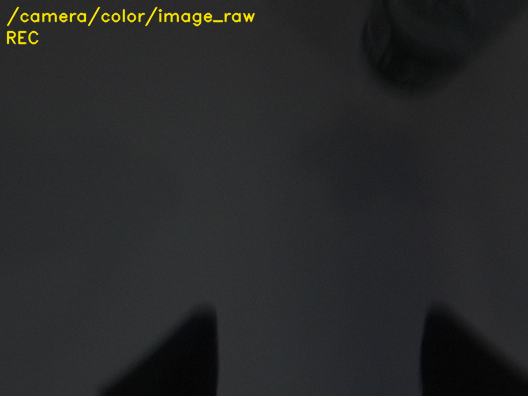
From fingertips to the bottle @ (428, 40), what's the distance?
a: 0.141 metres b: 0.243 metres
a
